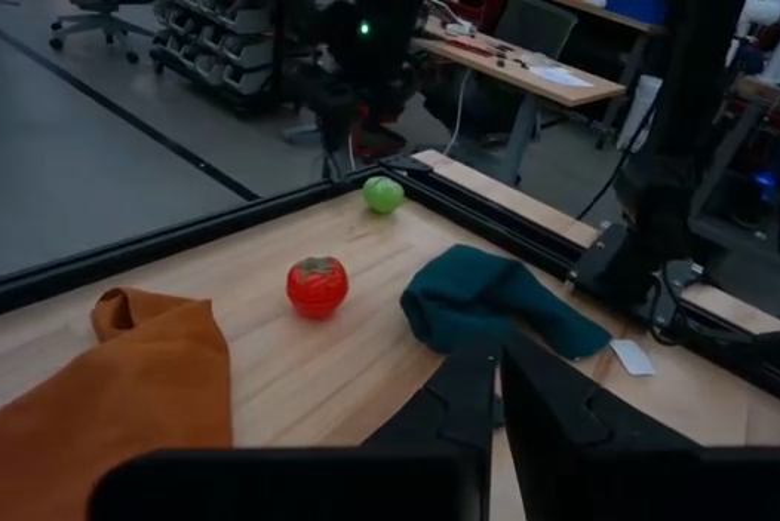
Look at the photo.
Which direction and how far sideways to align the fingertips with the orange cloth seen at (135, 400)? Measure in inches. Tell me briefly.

Best guess: 7.9 in left.

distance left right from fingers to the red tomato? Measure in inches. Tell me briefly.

It comes to 5.1 in left.

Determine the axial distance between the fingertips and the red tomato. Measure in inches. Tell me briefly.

Roughly 11.5 in ahead of the tips.

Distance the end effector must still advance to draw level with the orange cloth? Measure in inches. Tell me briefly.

Approx. 5.7 in.

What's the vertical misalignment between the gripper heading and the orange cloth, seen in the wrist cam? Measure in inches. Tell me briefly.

I'd say 4.5 in down.

